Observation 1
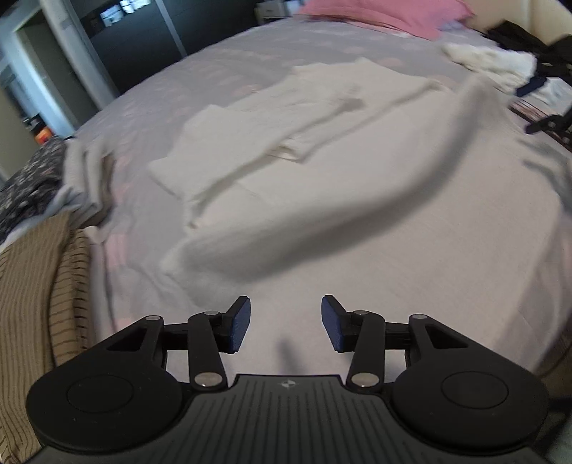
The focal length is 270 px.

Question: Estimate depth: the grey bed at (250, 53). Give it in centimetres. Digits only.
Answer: 79.2

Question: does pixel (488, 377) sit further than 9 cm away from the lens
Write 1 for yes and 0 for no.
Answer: 0

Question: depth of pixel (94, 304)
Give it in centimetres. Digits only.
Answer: 24.4

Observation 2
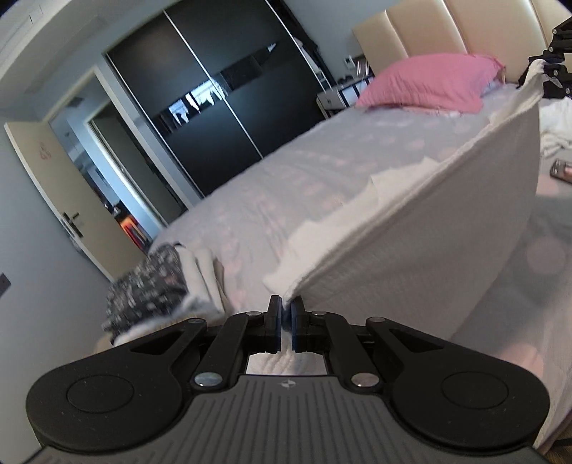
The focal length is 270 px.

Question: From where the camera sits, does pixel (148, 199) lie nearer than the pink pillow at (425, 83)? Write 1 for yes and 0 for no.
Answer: 0

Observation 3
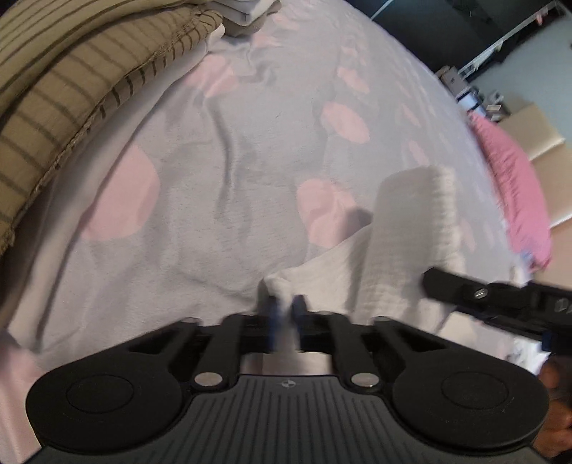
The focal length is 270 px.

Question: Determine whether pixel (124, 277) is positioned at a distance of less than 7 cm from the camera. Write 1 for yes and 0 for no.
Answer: 0

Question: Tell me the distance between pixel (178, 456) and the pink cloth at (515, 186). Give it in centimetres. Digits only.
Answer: 120.9

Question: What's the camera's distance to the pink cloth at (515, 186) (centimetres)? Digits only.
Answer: 76.5

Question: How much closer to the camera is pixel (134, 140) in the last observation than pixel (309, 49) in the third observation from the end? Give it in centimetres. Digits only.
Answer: 50.8

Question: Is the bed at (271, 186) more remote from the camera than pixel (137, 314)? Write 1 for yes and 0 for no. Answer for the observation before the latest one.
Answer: 1

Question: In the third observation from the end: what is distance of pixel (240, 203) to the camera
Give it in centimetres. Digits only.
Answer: 30.5

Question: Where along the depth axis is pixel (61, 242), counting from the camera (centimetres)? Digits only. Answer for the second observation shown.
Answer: 152.5

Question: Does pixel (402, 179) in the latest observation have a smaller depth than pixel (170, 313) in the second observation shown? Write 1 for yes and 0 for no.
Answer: 1

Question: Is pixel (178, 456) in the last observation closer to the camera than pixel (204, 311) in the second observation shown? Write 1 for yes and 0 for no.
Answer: 1

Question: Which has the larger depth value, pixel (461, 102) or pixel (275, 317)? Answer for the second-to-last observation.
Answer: pixel (461, 102)

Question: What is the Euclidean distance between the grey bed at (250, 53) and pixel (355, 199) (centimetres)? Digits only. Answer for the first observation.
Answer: 86.7

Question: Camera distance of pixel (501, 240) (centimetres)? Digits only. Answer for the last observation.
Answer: 60.5

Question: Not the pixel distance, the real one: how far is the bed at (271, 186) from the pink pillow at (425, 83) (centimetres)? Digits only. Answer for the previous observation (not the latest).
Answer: 79.2

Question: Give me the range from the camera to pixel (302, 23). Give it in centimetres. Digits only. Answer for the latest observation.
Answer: 41.2

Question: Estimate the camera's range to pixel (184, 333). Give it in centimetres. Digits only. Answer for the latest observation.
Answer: 8.2

